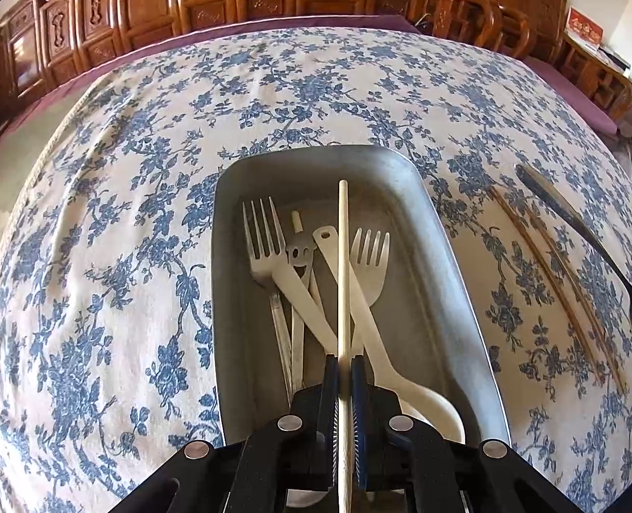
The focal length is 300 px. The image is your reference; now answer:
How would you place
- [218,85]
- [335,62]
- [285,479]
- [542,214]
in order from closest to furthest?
1. [285,479]
2. [542,214]
3. [218,85]
4. [335,62]

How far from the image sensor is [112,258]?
0.206 m

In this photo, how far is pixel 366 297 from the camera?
18.4 centimetres

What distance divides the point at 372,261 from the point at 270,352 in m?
0.083

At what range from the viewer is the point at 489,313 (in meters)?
0.184

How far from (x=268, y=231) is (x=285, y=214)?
2.1 cm

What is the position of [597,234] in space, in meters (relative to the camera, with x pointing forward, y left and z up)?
(0.229, -0.315, 0.037)

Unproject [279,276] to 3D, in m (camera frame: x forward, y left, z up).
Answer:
(0.185, 0.023, -0.012)

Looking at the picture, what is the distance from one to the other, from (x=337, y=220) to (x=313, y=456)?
0.168 metres

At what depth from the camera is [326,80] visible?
339 mm

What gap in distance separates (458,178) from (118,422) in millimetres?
334

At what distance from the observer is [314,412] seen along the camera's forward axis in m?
0.085

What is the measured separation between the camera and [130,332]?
176 mm

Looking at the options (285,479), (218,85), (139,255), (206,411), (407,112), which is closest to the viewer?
(285,479)

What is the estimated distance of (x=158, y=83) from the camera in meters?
0.363

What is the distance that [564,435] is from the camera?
13.2cm

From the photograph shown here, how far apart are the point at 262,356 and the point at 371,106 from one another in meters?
0.278

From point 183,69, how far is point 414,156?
38.9cm

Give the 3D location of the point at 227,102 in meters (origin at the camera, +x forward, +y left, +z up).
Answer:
(0.312, 0.106, 0.183)

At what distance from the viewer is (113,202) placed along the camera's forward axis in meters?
0.237

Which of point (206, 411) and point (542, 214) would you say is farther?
point (542, 214)

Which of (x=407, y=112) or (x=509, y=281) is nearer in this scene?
(x=509, y=281)

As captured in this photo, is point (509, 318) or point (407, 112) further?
point (407, 112)
